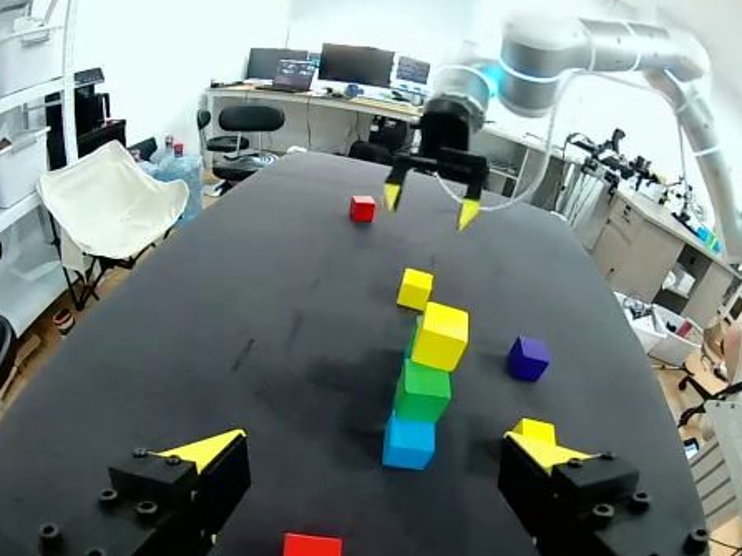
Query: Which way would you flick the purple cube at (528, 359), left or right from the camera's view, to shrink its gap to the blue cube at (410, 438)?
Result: left
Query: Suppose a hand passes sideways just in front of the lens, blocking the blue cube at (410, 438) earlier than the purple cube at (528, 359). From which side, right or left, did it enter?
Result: left
